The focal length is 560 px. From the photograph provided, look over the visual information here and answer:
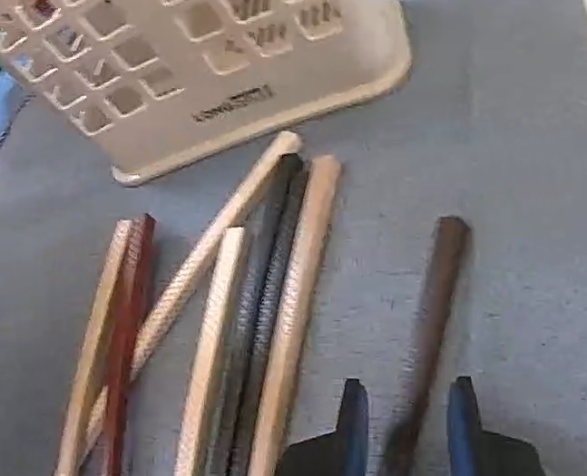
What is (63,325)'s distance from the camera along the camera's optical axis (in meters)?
0.204

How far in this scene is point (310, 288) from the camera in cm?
16.0

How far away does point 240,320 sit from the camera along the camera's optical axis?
166 millimetres

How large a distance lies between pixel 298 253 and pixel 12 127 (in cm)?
19.9

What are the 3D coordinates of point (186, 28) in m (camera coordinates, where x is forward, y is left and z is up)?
(0.167, 0.036, 0.066)

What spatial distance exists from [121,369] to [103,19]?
0.111 m

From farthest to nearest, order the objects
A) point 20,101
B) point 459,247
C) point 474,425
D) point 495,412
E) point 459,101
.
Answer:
1. point 20,101
2. point 459,101
3. point 459,247
4. point 495,412
5. point 474,425

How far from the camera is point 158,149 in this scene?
0.215 metres

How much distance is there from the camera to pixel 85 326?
0.649 ft

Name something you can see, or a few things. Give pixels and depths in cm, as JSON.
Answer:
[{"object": "dark chopstick", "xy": [421, 357], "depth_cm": 13.6}]

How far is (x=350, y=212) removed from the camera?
168 millimetres

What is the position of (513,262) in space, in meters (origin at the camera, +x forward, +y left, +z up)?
(0.135, -0.057, -0.006)

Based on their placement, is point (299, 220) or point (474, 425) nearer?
point (474, 425)

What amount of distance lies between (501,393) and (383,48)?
4.70 inches

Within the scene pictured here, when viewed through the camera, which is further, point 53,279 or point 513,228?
point 53,279

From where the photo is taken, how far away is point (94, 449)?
0.556 feet

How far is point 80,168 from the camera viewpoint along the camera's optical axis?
247 mm

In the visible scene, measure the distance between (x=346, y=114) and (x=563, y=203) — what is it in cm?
8.4
